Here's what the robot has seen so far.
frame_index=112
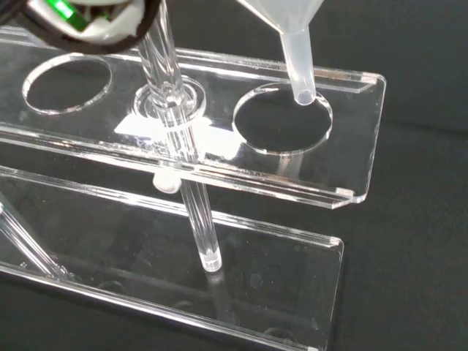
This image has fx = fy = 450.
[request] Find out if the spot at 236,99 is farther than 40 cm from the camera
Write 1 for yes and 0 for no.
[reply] 0
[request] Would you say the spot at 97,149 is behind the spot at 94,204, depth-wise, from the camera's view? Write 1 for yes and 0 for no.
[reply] 0
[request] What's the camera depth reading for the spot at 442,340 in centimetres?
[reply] Approx. 32.4 cm
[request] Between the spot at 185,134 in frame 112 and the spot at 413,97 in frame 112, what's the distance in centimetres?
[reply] Approx. 34.2 cm
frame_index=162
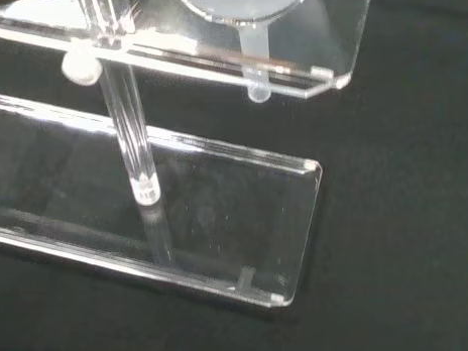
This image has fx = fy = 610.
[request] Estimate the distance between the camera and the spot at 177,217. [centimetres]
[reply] Approx. 37.3 cm
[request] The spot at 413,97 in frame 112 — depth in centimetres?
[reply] Approx. 47.3 cm
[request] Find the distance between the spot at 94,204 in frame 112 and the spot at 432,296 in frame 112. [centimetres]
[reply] Approx. 29.7 cm
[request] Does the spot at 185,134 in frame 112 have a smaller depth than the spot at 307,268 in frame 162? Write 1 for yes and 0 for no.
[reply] 1
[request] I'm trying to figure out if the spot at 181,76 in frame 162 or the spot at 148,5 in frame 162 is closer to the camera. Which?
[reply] The spot at 148,5 in frame 162
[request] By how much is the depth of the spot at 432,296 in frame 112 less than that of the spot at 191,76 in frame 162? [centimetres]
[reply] 8.4 cm
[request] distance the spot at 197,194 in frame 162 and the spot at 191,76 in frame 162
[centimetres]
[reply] Approx. 9.3 cm
